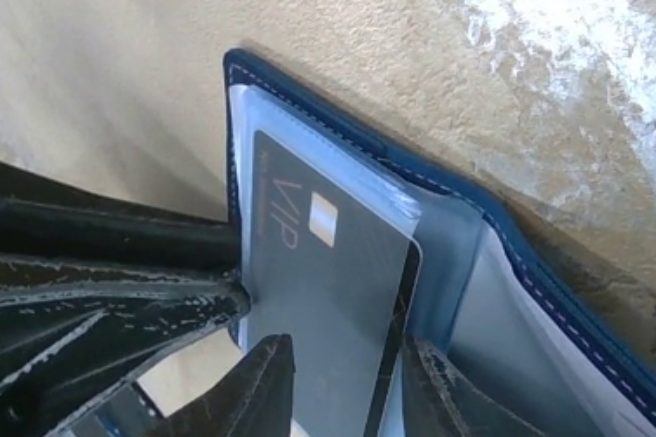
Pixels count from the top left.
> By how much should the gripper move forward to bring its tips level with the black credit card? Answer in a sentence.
The gripper's remaining advance to be level with the black credit card is 1.8 cm.
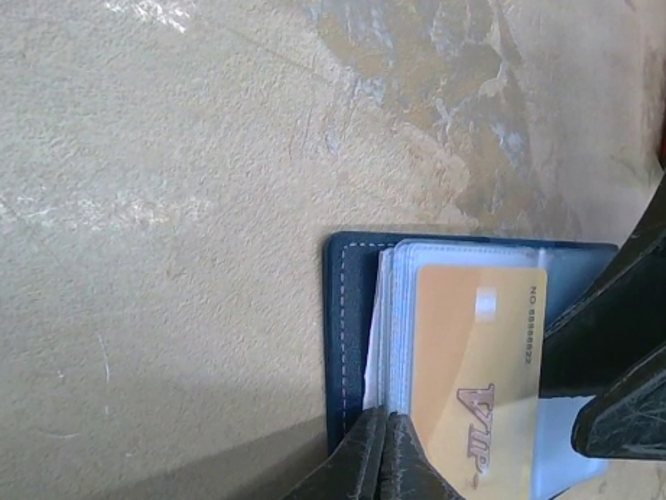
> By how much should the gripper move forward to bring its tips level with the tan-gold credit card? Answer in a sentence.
The gripper's remaining advance to be level with the tan-gold credit card is 3.2 cm.
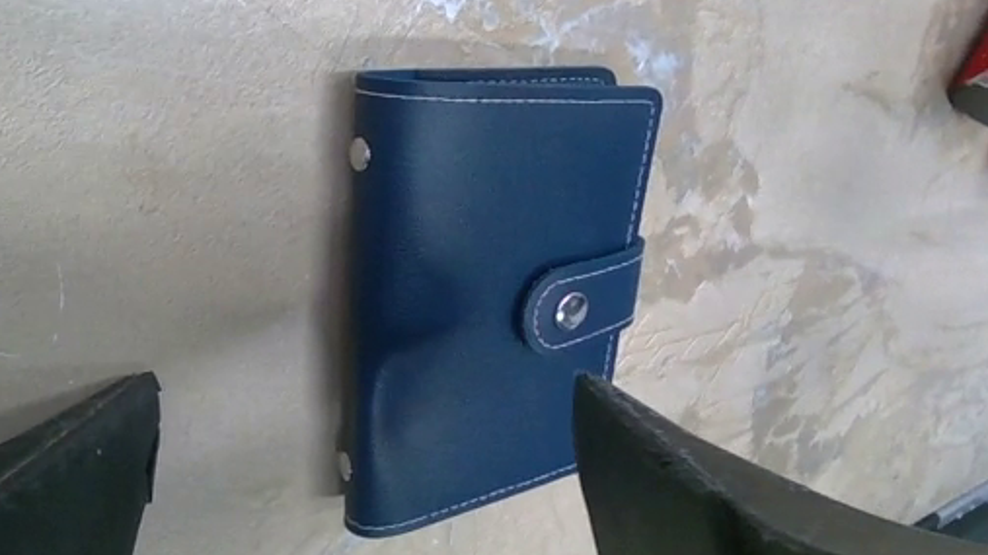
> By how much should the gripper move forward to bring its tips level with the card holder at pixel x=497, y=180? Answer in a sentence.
The gripper's remaining advance to be level with the card holder is 3.9 cm.
